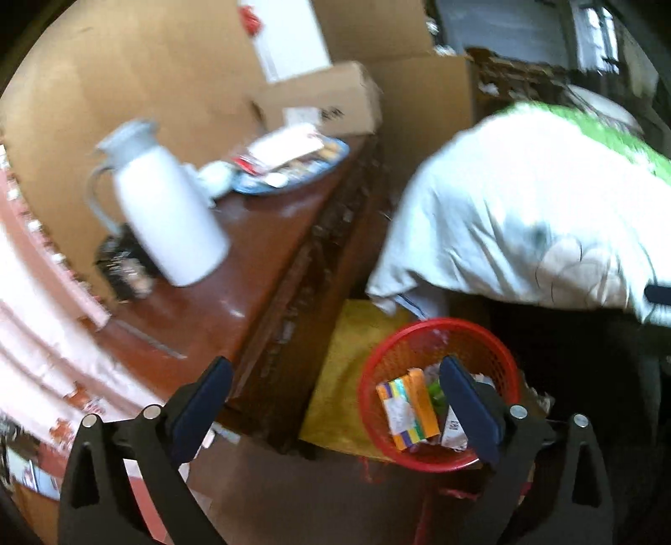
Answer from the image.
The depth of the spot at <417, 346> is 0.381 metres.
Relative to the camera, the spot at <291, 363> sits at a depth of 0.456 metres.
Along the camera's viewing axis, the red basket at <495, 343> is 0.303 metres out.
In this image, the depth of the dark wooden sideboard at <260, 260> is roughly 0.414 metres.
The red basket at <495, 343> and the yellow mat at <347, 356> are 0.325 metres apart.
